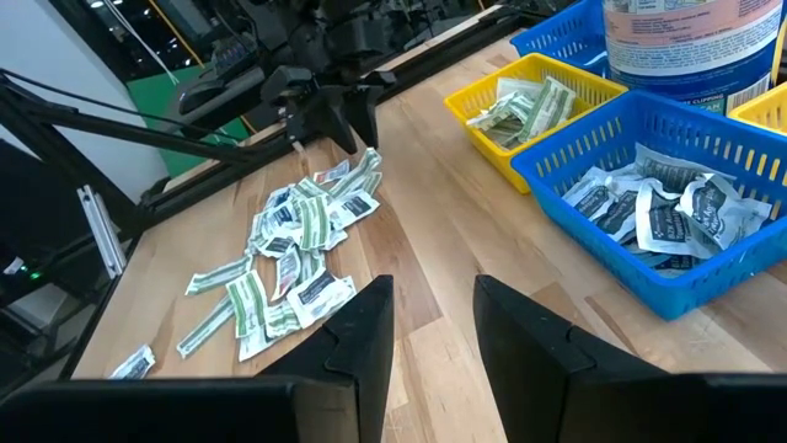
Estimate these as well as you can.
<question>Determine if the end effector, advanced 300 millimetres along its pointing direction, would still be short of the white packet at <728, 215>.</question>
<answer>nope</answer>
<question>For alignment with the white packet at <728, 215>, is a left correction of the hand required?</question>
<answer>nope</answer>
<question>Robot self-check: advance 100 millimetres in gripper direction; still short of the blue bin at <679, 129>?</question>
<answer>yep</answer>
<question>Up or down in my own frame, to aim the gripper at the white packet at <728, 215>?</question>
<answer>down</answer>
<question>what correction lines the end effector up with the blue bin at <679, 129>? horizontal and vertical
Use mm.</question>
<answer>right 181 millimetres, up 19 millimetres</answer>
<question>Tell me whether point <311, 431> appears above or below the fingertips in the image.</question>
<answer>below</answer>
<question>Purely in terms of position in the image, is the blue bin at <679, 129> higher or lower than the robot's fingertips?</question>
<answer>higher</answer>
